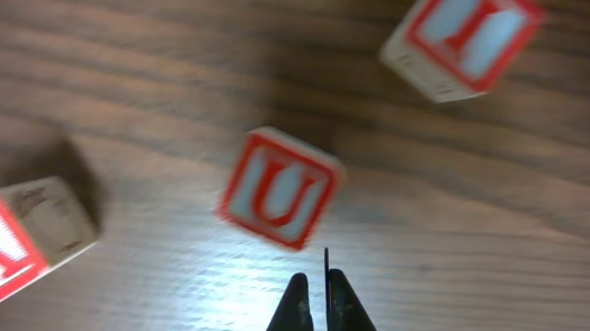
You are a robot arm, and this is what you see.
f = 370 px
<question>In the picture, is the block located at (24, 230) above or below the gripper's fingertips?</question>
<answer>above</answer>
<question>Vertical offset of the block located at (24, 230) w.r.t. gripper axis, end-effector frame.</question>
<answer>0.8 centimeters up</answer>
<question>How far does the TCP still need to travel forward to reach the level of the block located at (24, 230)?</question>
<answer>2.1 centimeters</answer>
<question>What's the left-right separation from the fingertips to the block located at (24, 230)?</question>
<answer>8.8 centimeters left</answer>
